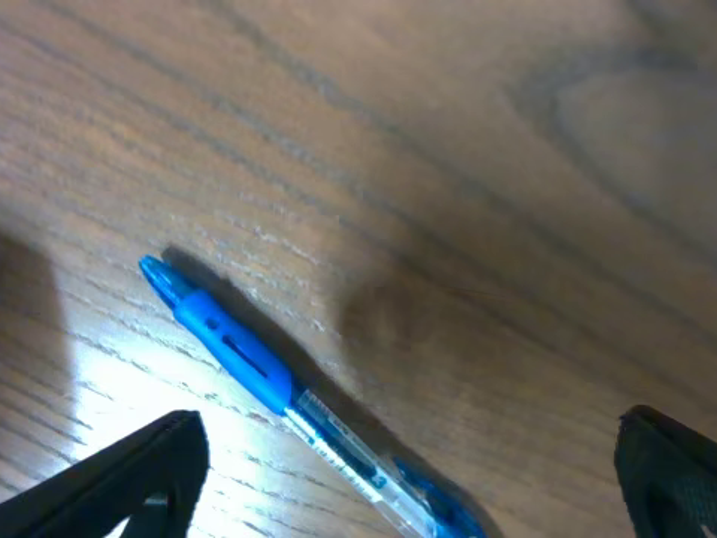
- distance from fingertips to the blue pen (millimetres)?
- It's 52 mm.
